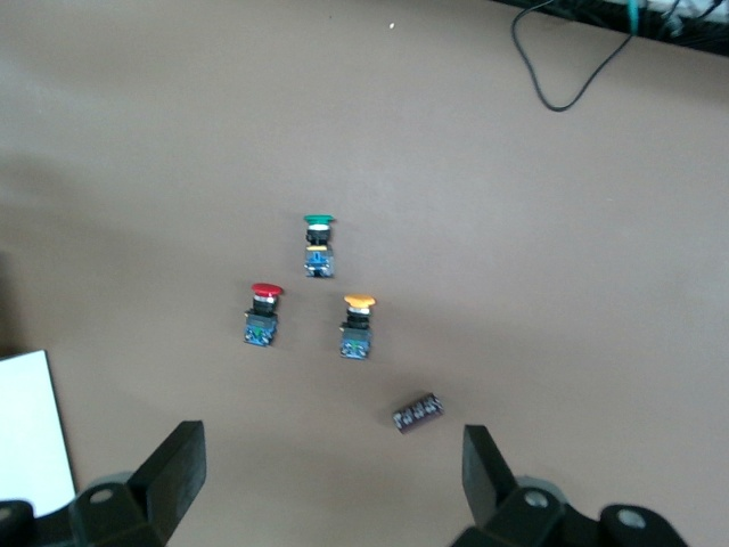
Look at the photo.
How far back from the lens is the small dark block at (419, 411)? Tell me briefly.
Somewhere near 57.0 centimeters.
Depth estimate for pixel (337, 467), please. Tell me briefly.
Approximately 60.7 centimeters.
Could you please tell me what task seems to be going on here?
A gripper seems to be positioned to pick up small parts from a plain surface.
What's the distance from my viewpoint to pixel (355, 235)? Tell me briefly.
Pixel (355, 235) sits about 57.9 centimeters away.
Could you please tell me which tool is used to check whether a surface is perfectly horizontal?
A spirit level
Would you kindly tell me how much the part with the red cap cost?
Can't tell from the photo.
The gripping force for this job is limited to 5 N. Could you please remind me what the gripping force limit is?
5 N
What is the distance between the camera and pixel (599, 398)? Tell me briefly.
I'd estimate 57.1 centimeters.
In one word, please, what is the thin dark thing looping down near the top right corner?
Cable
